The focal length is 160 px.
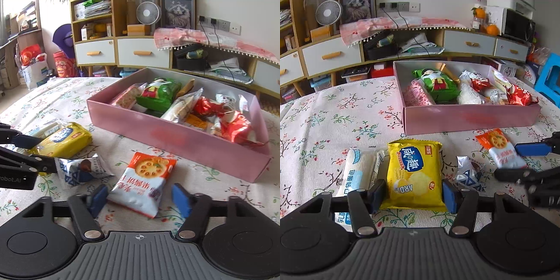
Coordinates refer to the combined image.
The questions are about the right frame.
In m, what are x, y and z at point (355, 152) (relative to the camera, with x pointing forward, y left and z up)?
(0.167, 0.071, -0.013)

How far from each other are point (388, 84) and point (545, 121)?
351 mm

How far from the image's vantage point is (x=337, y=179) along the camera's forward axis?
159 mm

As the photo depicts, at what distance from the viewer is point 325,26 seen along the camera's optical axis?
62.2 centimetres

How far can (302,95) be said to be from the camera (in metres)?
0.863

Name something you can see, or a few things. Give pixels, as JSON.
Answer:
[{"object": "microwave", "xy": [518, 26]}]

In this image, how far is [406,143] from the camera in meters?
0.170

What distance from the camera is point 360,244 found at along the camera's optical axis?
48mm

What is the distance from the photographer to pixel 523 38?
98.6 centimetres

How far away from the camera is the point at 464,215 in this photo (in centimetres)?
6.9

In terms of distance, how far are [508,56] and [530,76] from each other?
0.428 metres

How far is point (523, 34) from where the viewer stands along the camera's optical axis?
37.46 inches

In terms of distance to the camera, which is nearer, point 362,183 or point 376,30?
point 362,183

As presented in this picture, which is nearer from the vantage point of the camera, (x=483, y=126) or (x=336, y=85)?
(x=483, y=126)

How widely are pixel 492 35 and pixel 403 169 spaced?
1.306 m

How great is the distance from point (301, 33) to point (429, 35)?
0.875m

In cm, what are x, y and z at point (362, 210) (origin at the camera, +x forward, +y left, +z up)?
(7.1, 2.9, -3.5)
